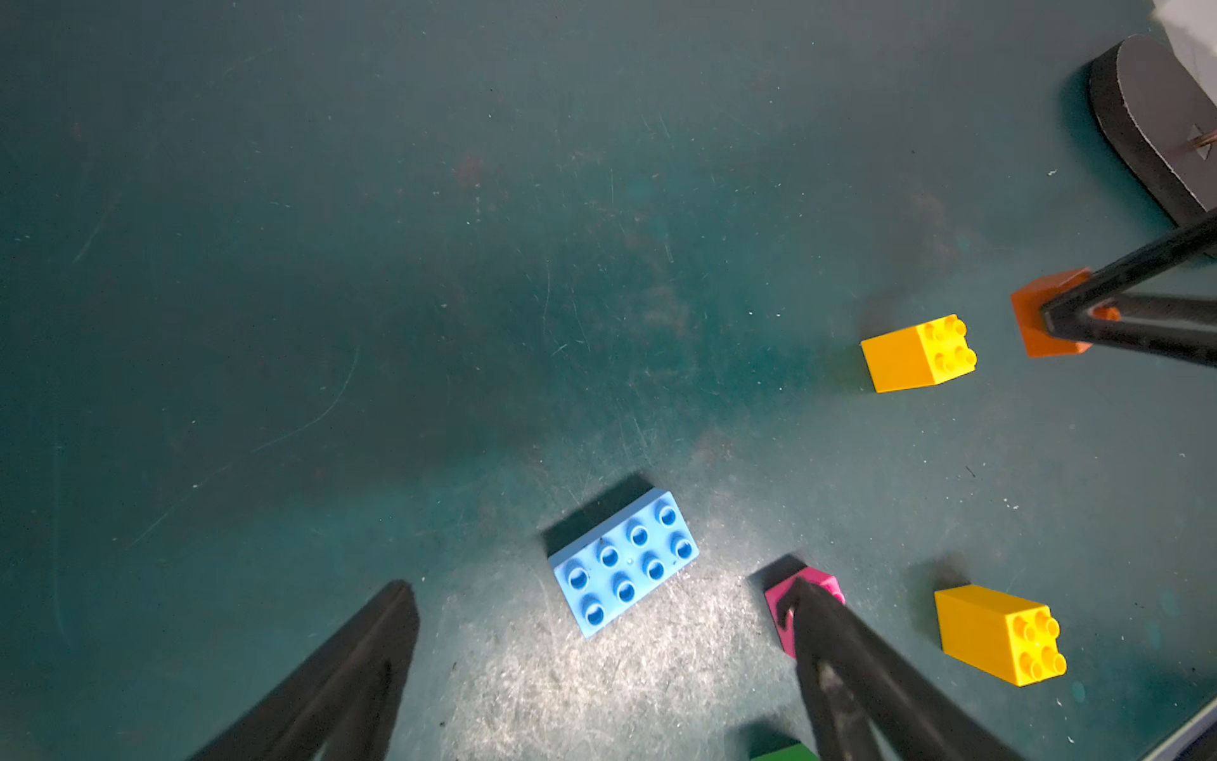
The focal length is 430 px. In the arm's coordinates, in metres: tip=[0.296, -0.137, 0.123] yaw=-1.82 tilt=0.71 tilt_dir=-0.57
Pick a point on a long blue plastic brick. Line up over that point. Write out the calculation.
Long blue plastic brick: pixel (631, 553)
Where the gripper would land: (541, 534)
Offset right in the image: about 0.037 m
Offset up in the image: about -0.006 m
Image right, in the arm's axes = (cos(yaw), sin(yaw)) = (cos(-1.82), sin(-1.82)) = (-0.247, -0.969)
Image up, in the arm's axes = (-sin(yaw), cos(yaw)) = (0.969, -0.247)
Move = offset right * image right + offset up * image up = 0.037 * (-0.247, -0.969) + (-0.006) * (0.969, -0.247) = (-0.015, -0.034) m
Target = tip + move = (0.296, -0.137) + (-0.015, -0.034) = (0.281, -0.171) m
Distance to move = sqrt((-0.015)^2 + (-0.034)^2) = 0.037 m
Lined up before moving (within 0.02 m)? 0.037 >= 0.02, so no
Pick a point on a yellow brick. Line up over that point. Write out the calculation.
Yellow brick: pixel (999, 630)
Where the gripper would land: (541, 534)
Offset right in the image: about 0.232 m
Offset up in the image: about -0.049 m
Image right, in the arm's axes = (cos(yaw), sin(yaw)) = (cos(-1.82), sin(-1.82)) = (-0.247, -0.969)
Image up, in the arm's axes = (-sin(yaw), cos(yaw)) = (0.969, -0.247)
Move = offset right * image right + offset up * image up = 0.232 * (-0.247, -0.969) + (-0.049) * (0.969, -0.247) = (-0.105, -0.213) m
Target = tip + move = (0.296, -0.137) + (-0.105, -0.213) = (0.191, -0.350) m
Distance to move = sqrt((-0.105)^2 + (-0.213)^2) = 0.237 m
Lined up before moving (within 0.02 m)? 0.237 >= 0.02, so no
